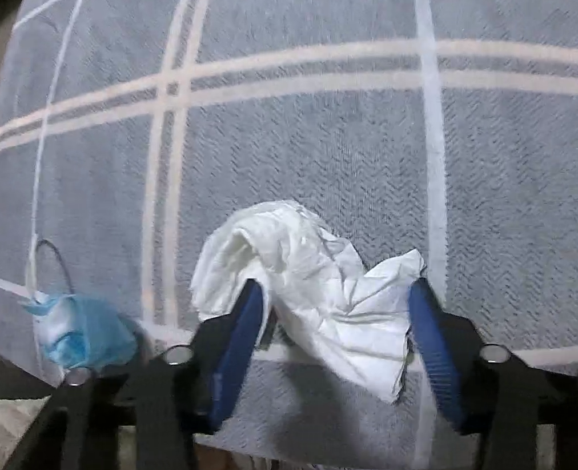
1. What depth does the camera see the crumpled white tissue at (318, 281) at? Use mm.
approx. 125 millimeters
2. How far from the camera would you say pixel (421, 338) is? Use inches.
approx. 3.9 inches
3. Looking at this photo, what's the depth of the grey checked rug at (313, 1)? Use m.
approx. 0.138 meters
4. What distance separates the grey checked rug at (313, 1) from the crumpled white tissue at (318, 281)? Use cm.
approx. 12.6 centimeters
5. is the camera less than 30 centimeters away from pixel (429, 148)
yes
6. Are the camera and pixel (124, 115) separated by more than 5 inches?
yes
